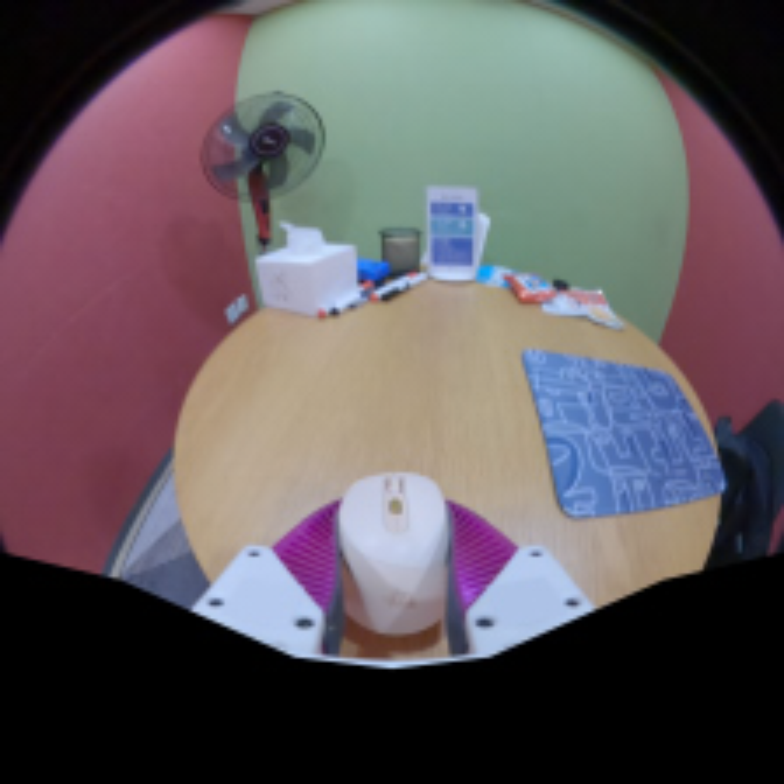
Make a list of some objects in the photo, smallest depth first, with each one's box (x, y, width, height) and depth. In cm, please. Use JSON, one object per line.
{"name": "blue mouse pad", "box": [522, 350, 202, 168], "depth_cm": 25.9}
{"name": "white tissue box", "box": [256, 245, 101, 70], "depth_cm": 45.6}
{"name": "red snack packet", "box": [504, 273, 52, 31], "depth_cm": 52.5}
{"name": "dark mesh pen holder", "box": [378, 228, 42, 48], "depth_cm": 57.3}
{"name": "white wall socket", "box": [224, 294, 24, 32], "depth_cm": 142.9}

